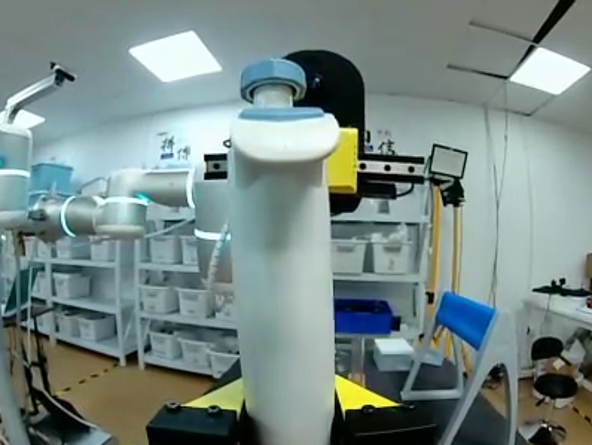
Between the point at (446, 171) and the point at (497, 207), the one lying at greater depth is the point at (497, 207).
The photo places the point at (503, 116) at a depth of 8.6ft.
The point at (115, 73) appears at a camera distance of 7.5ft.
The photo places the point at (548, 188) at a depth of 8.1ft.
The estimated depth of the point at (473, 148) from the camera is 8.6ft.
